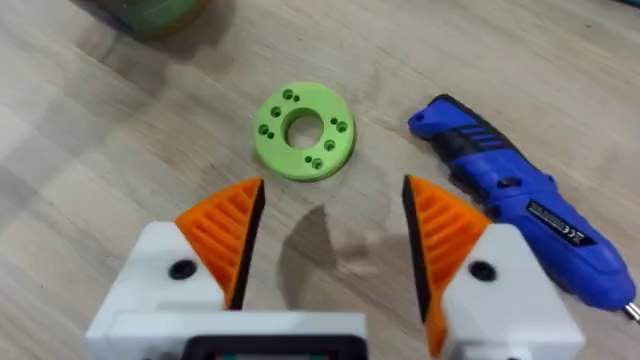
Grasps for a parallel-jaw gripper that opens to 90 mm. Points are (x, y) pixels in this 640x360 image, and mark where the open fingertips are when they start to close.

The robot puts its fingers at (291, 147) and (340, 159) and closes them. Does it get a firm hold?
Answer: No

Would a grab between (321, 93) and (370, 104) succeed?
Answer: No

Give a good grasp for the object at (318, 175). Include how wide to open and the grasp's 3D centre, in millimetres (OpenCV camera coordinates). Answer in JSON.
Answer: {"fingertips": [[310, 131], [361, 143]], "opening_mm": 47, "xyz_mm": [10, -34, 331]}

